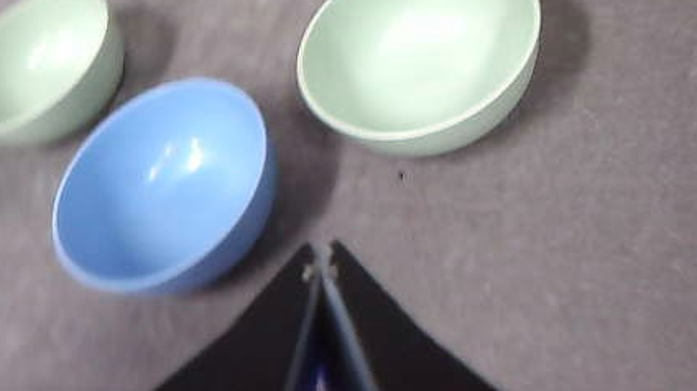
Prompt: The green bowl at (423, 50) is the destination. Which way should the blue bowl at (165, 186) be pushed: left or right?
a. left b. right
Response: b. right

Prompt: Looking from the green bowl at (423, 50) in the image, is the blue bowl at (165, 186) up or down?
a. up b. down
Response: b. down

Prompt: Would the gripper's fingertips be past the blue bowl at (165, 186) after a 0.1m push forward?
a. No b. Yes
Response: a. No

